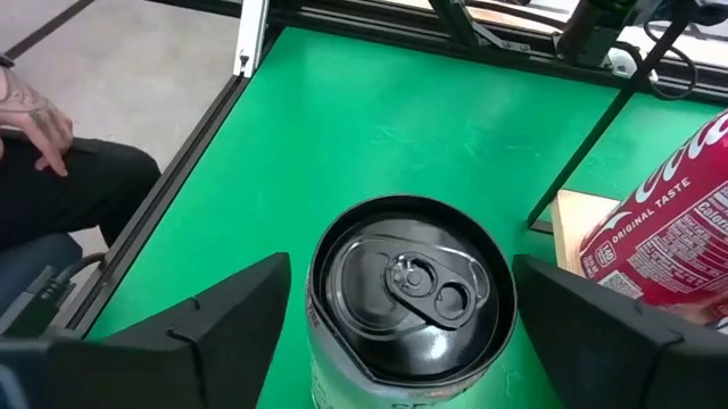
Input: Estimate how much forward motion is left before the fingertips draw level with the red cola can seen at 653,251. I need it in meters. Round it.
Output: 0.06 meters
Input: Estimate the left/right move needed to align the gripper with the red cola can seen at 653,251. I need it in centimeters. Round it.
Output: Right 13 centimeters
